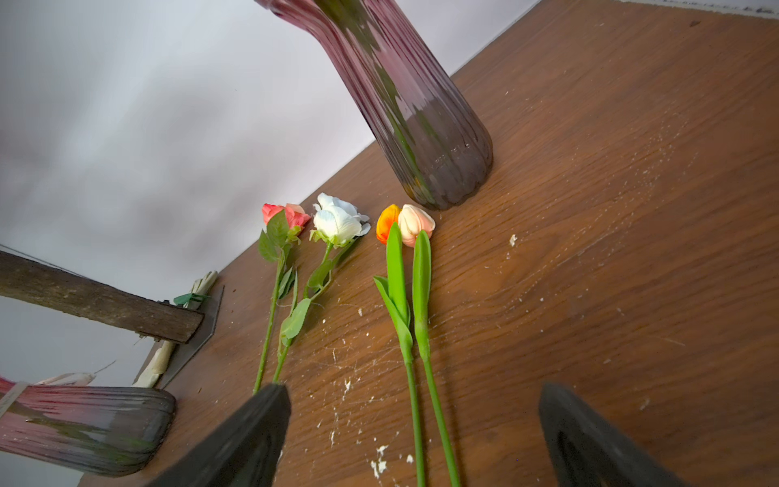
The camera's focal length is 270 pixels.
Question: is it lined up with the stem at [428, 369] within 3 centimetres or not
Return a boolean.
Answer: False

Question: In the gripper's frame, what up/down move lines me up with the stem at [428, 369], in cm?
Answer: down: 7

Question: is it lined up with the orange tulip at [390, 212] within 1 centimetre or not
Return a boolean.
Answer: False

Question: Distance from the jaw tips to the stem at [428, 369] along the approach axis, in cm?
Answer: 7

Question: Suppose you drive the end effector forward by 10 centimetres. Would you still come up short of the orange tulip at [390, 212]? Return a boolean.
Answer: True

